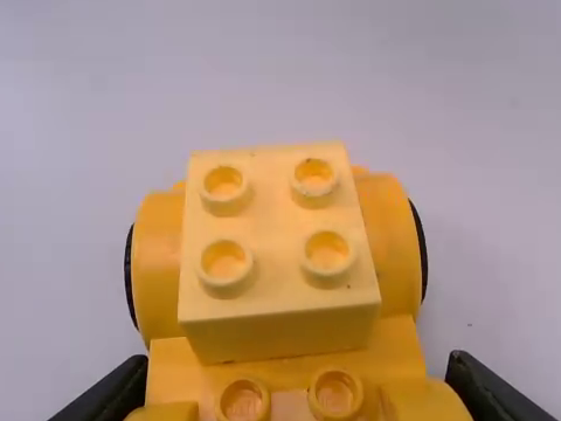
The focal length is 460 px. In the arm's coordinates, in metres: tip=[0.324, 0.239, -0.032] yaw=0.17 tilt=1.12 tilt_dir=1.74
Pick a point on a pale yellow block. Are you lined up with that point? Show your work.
Pale yellow block: pixel (276, 240)
Where the gripper would land if it went straight down: (299, 379)
Gap right in the image: about -0.003 m
Gap up in the image: about 0.011 m
Image right, in the arm's axes = (cos(yaw), sin(yaw)) = (cos(0.17), sin(0.17)) = (0.986, 0.169)
Image up, in the arm's axes = (-sin(yaw), cos(yaw)) = (-0.169, 0.986)
Move = gap right * image right + gap up * image up = -0.003 * (0.986, 0.169) + 0.011 * (-0.169, 0.986) = (-0.005, 0.010) m
New position = tip + move = (0.324, 0.239) + (-0.005, 0.010) = (0.319, 0.249) m
Distance to move = sqrt((-0.005)^2 + 0.010^2) = 0.011 m
Lined up (within 0.02 m)? 0.011 < 0.02, so yes
